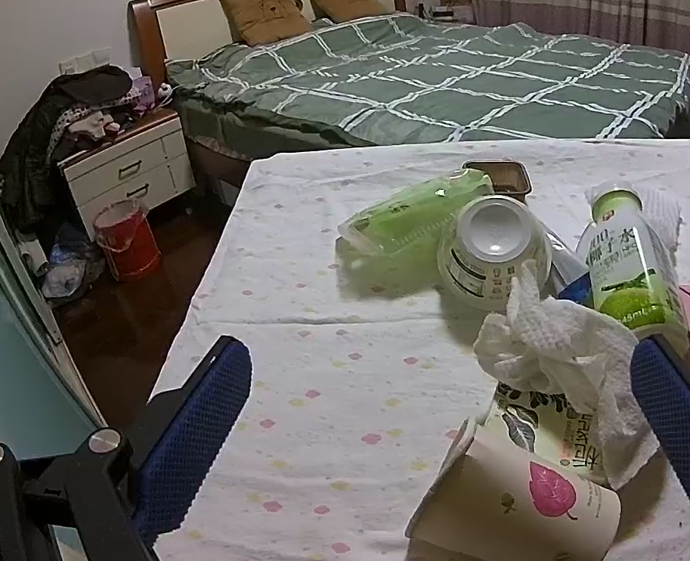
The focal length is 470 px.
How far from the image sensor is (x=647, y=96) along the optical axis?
1131mm

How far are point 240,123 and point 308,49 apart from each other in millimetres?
727

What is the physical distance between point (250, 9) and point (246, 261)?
2210 millimetres

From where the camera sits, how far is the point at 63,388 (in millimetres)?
898

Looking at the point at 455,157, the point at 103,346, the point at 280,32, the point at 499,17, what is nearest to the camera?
the point at 455,157

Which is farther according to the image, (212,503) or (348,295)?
(348,295)

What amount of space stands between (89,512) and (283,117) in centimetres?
153.0

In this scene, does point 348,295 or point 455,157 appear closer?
point 348,295

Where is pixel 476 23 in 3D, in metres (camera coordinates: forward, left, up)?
(3.129, -0.979, 2.012)

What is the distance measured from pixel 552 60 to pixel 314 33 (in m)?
1.21

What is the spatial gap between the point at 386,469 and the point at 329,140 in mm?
1183

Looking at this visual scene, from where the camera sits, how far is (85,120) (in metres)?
1.63

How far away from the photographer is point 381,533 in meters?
0.23

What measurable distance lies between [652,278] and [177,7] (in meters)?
2.44

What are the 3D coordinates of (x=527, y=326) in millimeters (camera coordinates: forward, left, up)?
(250, -102, -28)

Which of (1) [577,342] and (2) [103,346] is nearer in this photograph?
(1) [577,342]

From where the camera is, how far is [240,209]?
54.6 centimetres

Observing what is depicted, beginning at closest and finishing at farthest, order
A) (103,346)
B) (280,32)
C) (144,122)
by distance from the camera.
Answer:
(103,346) → (144,122) → (280,32)

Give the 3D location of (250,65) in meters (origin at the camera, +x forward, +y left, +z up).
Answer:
(1.927, 0.464, 0.950)

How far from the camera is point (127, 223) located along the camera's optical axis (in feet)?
5.59

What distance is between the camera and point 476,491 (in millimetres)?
175

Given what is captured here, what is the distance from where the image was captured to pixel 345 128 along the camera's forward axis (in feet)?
4.20

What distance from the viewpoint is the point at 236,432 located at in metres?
0.30
